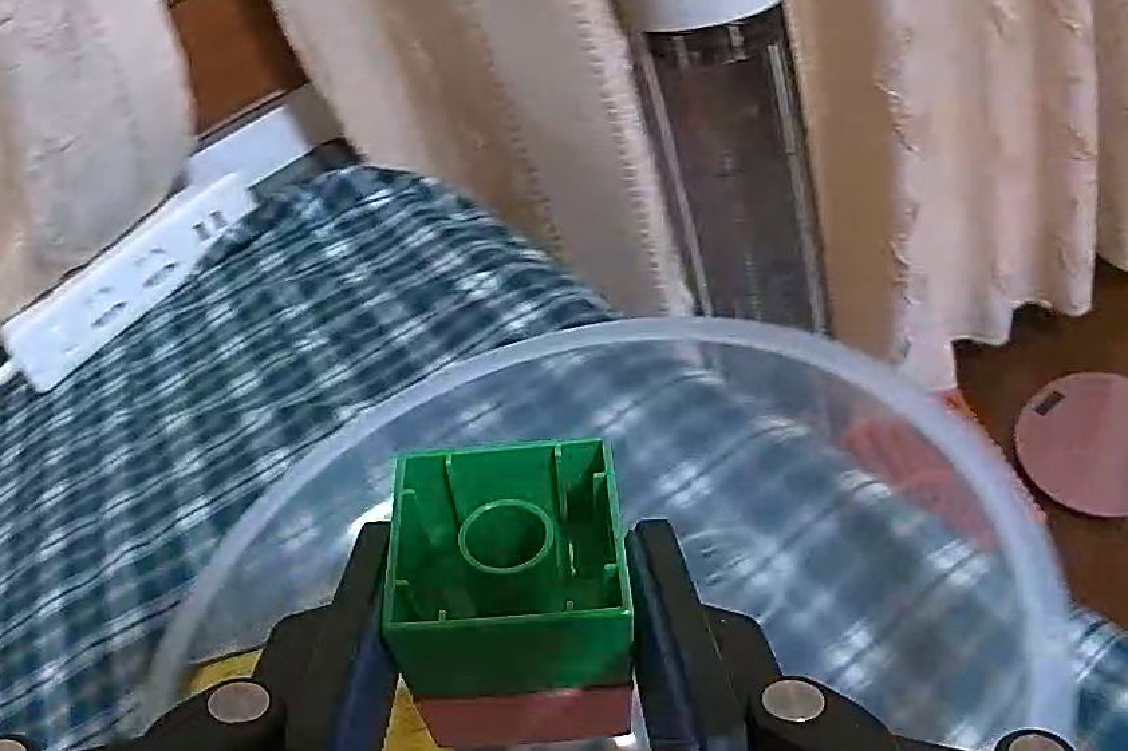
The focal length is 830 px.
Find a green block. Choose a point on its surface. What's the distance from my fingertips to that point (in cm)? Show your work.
Where the fingertips would meet: pixel (531, 557), depth: about 12.9 cm
Green block: pixel (507, 574), depth: about 9.8 cm
Ahead = object depth - fingertip depth = 9.8 - 12.9 = -3.1 cm
Right of the fingertips: about -0.3 cm
Down from the fingertips: about -0.7 cm
Total distance = sqrt(ahead^2 + right^2 + down^2) = sqrt((-3.1)^2 + (-0.3)^2 + (-0.7)^2) = 3.2 cm
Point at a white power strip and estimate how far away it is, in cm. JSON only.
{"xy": [46, 339], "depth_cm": 44.0}
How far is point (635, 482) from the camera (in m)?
0.246
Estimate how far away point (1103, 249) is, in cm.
110.6
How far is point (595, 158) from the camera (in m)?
0.541
